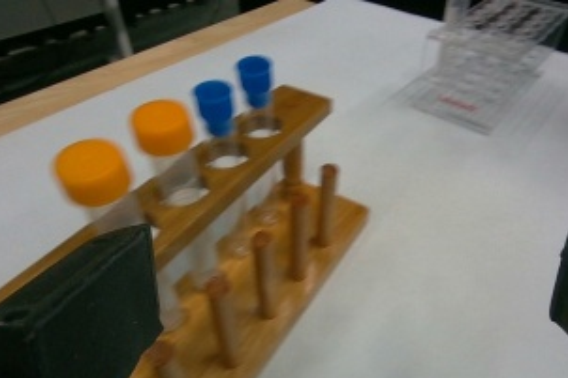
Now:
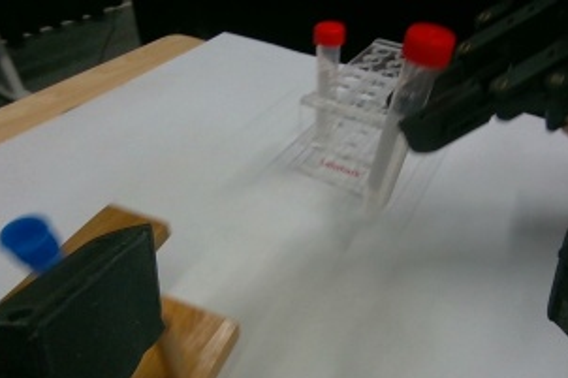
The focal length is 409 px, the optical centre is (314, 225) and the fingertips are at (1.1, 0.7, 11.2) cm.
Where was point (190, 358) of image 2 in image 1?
[333, 226]
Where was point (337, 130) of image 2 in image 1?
[459, 65]
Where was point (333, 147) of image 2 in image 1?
[453, 82]
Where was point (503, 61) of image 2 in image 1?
out of view
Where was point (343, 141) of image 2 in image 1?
[463, 77]
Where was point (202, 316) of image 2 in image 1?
[340, 200]
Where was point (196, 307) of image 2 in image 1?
[335, 195]
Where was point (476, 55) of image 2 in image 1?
out of view
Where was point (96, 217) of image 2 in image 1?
[275, 91]
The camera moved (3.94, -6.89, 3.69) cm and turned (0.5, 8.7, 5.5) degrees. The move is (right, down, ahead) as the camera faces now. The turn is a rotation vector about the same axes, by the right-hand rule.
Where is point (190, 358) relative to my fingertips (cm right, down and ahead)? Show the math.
Same point in image 1: (333, 226)
Lens distortion: small
With the camera's turn undone = (333, 226) rotated by (-0.5, -8.7, -5.5) degrees = (271, 231)
Disparity in y = 231 − 358 = -127 px
Pixels from centre = 231 − 225 = 6 px
Depth = (focal length × move down − pixels from centre × move ahead) ÷ disparity = (409 × (-6.89) − 6 × 3.69) ÷ (-127) = (-2818.01 − 22.14) ÷ (-127) = -2840.15 ÷ (-127) = 22.4 cm
Right of the camera = (x − centre x) × depth ÷ focal length = (190 − 314) × 22.4 ÷ 409 = -6.8 cm
Down from the camera = (y − centre y) × depth ÷ focal length = (358 − 225) × 22.4 ÷ 409 = 7.3 cm
From the fingertips = (right, down, depth) − fingertips = (-6.8, 7.3, 22.4) − (1.1, 0.7, 11.2) = (-7.9, 6.6, 11.2) cm
Between the fingers? no
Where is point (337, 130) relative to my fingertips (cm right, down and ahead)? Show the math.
Same point in image 1: (459, 65)
Lens distortion: small
With the camera's turn undone = (459, 65) rotated by (-0.5, -8.7, -5.5) degrees = (377, 65)
Disparity in y = 65 − 130 = -65 px
Pixels from centre = 65 − 225 = -160 px
Depth = (focal length × move down − pixels from centre × move ahead) ÷ disparity = (409 × (-6.89) − (-160) × 3.69) ÷ (-65) = (-2818.01 − (-590.4)) ÷ (-65) = -2227.61 ÷ (-65) = 34.3 cm
Right of the camera = (x − centre x) × depth ÷ focal length = (337 − 314) × 34.3 ÷ 409 = 1.9 cm
Down from the camera = (y − centre y) × depth ÷ focal length = (130 − 225) × 34.3 ÷ 409 = -8.0 cm
From the fingertips = (right, down, depth) − fingertips = (1.9, -8.0, 34.3) − (1.1, 0.7, 11.2) = (0.8, -8.7, 23.1) cm
Between the fingers? no
